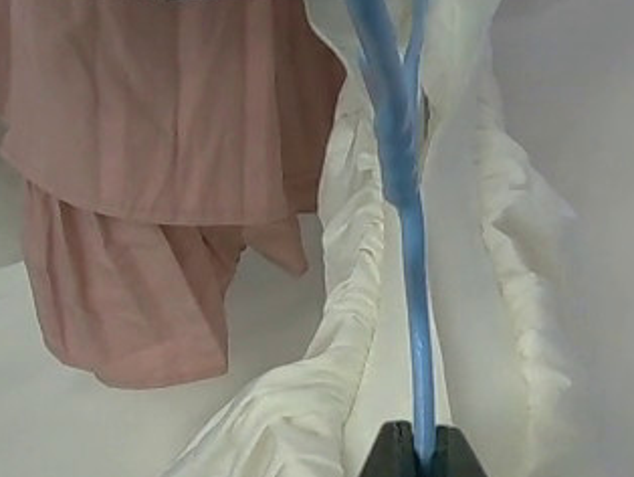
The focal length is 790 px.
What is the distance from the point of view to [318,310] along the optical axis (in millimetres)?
578

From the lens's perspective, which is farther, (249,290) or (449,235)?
(249,290)

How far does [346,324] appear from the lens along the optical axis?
0.21m

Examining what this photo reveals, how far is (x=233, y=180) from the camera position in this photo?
13.30 inches

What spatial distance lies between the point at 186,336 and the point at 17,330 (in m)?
0.27

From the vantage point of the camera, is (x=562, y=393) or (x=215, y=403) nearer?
(x=562, y=393)

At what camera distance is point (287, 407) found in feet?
0.67

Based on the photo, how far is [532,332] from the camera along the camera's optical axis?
19.2cm

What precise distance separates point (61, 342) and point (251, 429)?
22.2cm

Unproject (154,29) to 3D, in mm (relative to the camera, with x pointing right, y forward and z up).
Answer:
(-58, 310, 75)

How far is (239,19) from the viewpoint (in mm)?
317

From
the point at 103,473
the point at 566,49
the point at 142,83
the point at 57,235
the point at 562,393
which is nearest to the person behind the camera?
the point at 562,393

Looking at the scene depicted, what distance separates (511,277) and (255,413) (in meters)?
0.08

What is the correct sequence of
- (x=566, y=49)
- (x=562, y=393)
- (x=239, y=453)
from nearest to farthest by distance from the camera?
(x=562, y=393), (x=239, y=453), (x=566, y=49)

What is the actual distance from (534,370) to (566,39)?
1.841ft

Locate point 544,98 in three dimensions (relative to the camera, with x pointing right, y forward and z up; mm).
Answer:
(189, 655, 117)

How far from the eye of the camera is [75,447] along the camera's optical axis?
1.805 feet

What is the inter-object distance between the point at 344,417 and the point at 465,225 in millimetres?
60

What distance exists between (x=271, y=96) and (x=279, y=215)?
0.05m

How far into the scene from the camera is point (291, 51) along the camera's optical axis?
34.5 centimetres

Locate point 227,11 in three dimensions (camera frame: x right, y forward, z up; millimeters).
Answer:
(-32, 314, 83)

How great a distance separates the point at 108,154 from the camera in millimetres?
323
